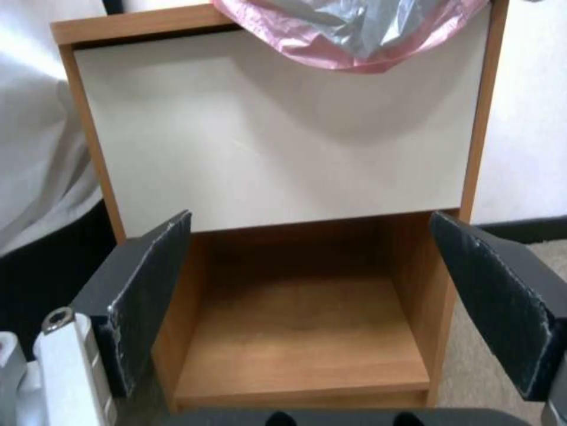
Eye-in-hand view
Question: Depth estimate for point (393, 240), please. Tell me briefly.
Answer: From the viewpoint of this photo, point (393, 240) is 53.0 cm away.

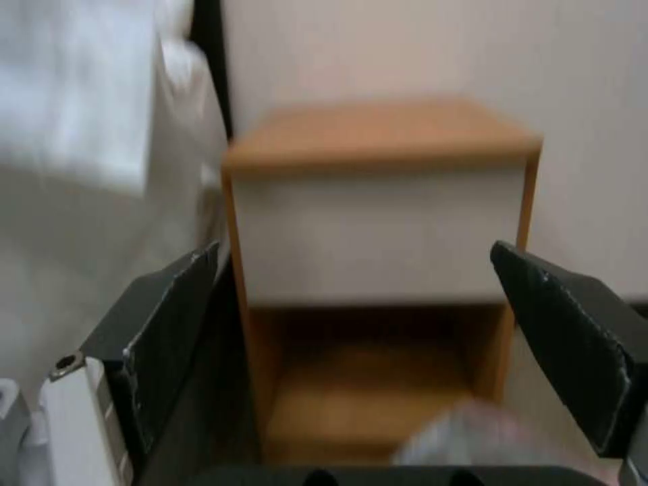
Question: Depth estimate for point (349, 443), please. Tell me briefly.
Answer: From the viewpoint of this photo, point (349, 443) is 56.0 cm away.

